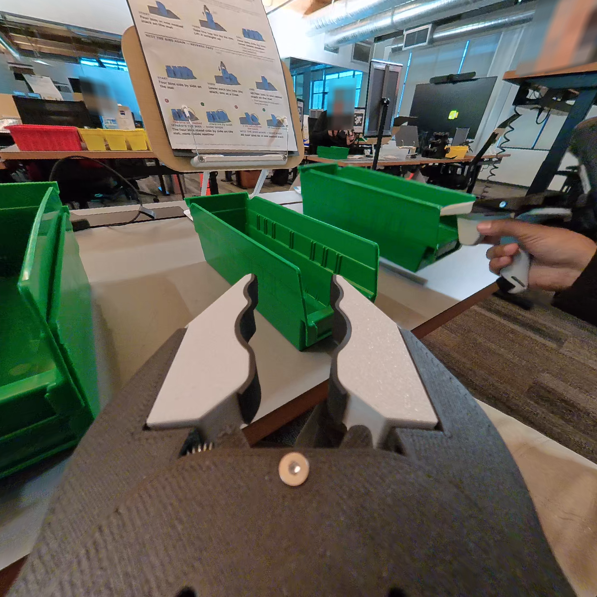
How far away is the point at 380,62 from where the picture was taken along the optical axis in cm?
125.7

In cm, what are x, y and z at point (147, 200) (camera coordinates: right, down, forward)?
(-205.8, -134.0, 342.1)

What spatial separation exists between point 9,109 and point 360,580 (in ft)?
13.983

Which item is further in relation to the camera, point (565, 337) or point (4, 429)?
point (565, 337)

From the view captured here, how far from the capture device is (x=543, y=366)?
4.069ft

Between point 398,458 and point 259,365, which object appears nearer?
point 398,458

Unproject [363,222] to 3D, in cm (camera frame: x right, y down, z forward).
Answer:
(10.6, -12.3, 40.6)

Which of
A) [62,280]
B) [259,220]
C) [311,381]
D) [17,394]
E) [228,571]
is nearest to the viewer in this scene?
[228,571]

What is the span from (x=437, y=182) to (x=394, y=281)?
13.960ft

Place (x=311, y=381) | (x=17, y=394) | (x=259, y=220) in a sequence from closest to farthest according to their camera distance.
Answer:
(x=17, y=394) → (x=311, y=381) → (x=259, y=220)

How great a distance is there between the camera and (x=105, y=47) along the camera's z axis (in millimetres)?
4923

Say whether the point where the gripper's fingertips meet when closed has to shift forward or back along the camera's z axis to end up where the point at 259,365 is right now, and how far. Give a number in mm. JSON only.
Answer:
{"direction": "forward", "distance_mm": 95}

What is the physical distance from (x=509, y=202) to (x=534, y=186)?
5.517 ft

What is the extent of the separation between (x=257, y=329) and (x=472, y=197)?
35.9 centimetres

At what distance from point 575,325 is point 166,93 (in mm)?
2264

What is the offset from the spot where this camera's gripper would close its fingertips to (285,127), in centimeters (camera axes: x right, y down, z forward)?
(-2.9, -38.2, 42.9)

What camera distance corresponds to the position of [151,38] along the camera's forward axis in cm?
43.9

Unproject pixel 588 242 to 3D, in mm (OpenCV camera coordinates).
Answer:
(317, -61, 273)

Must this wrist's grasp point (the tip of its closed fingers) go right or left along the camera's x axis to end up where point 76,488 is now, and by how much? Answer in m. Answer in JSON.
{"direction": "left", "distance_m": 0.045}

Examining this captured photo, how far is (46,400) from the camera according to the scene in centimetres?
13.5

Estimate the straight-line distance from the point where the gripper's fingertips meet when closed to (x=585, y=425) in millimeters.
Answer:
1500

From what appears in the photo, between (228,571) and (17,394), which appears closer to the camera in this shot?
(228,571)

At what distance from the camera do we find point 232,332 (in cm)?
9.0

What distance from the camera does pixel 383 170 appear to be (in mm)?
2833

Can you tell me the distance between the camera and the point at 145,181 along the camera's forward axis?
4.380 m

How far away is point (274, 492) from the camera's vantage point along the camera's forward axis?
0.047 m

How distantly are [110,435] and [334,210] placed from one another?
0.447 m
